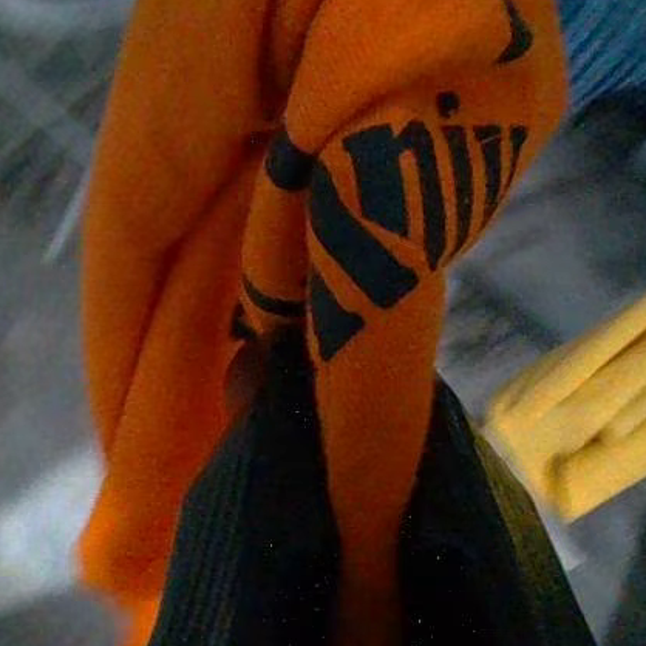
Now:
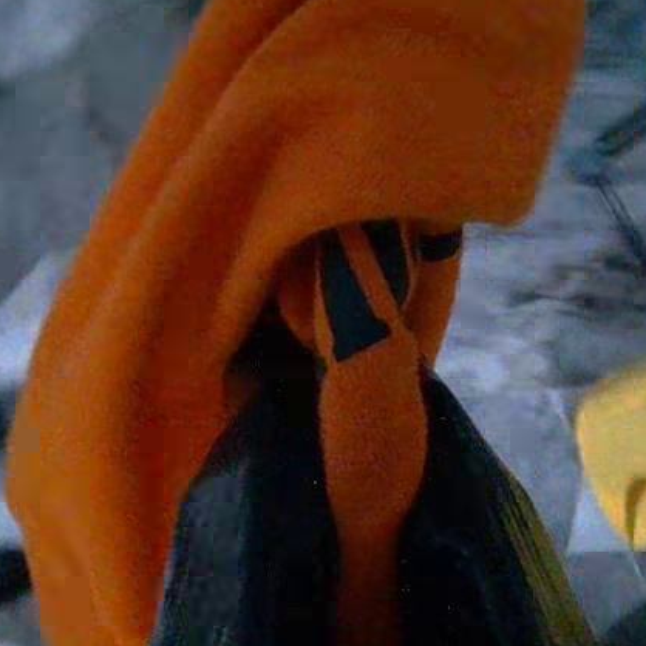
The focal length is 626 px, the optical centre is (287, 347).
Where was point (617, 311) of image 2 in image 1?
[480, 345]
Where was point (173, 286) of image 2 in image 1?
moved
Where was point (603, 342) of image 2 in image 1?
[481, 377]
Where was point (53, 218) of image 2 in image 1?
out of view
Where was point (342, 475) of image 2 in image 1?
on the gripper
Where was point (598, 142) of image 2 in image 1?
hidden
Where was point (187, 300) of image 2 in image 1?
moved
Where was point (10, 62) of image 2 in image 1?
out of view
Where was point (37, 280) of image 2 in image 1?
out of view
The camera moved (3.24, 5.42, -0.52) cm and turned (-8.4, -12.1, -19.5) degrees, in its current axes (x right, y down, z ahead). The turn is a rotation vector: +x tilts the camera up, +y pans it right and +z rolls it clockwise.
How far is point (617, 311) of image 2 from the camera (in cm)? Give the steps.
Same point in image 1: (480, 345)
Lens distortion: small
Corrected for the turn = (480, 345) rotated by (8.4, 12.1, 19.5) degrees = (640, 345)
Shift in y = 345 - 311 = 34 px
Pixels from centre = 345 - 347 = -2 px
Depth = (focal length * move down - pixels from centre * move ahead) / shift = (626 * 5.42 - (-2) * (-0.52)) / 34 = (3392.92 - 1.04) / 34 = 3391.88 / 34 = 99.8 cm
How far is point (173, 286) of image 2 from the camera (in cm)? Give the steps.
Same point in image 1: it moved, so can't triangulate
Estimated depth: about 8.0 cm
